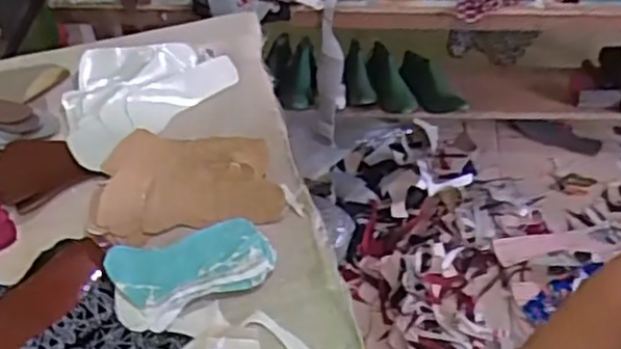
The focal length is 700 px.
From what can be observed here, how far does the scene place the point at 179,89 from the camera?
3.053 feet

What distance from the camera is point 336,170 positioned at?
185.5cm

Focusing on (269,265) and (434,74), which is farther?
(434,74)

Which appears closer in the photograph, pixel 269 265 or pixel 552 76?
pixel 269 265

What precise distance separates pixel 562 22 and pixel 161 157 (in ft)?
2.722

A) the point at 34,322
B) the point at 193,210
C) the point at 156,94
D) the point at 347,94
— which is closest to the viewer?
the point at 34,322

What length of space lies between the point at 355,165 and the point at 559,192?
1.712 ft

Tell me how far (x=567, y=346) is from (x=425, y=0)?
975 mm

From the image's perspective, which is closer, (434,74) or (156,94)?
(156,94)

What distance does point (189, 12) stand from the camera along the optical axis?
4.292ft

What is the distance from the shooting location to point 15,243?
31.70 inches

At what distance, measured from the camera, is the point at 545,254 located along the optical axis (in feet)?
5.574

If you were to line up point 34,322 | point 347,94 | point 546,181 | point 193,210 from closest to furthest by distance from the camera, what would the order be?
point 34,322 → point 193,210 → point 347,94 → point 546,181

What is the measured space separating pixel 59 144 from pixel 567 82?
127.1 cm

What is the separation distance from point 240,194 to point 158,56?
25.2cm

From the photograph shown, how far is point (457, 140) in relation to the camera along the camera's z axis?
1.956m

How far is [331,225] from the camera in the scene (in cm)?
158.4

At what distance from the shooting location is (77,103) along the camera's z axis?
914mm

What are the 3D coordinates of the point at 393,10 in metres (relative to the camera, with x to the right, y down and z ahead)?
(0.150, -0.298, 1.315)

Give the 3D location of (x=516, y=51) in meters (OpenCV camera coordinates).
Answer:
(0.528, -0.315, 1.867)

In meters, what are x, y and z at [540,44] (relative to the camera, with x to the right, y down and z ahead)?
(0.584, -0.331, 1.854)

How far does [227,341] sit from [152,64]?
16.26 inches

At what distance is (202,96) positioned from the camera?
3.112 feet
